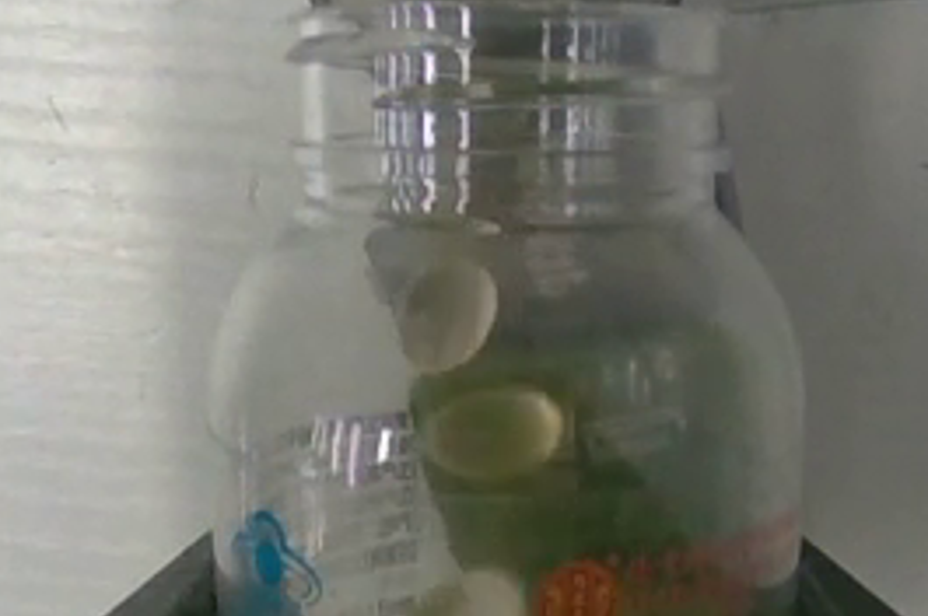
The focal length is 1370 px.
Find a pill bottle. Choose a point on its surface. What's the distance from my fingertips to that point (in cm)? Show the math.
Where the fingertips would meet: pixel (510, 549), depth: about 14.9 cm
Pill bottle: pixel (506, 379), depth: about 10.1 cm
Forward = object depth - fingertip depth = 10.1 - 14.9 = -4.8 cm
Right of the fingertips: about 0.0 cm
Down from the fingertips: about -1.8 cm
Straight-line distance = sqrt(forward^2 + right^2 + down^2) = sqrt((-4.8)^2 + 0.0^2 + (-1.8)^2) = 5.1 cm
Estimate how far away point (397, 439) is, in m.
0.101
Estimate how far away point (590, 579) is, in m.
0.101
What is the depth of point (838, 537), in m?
0.183
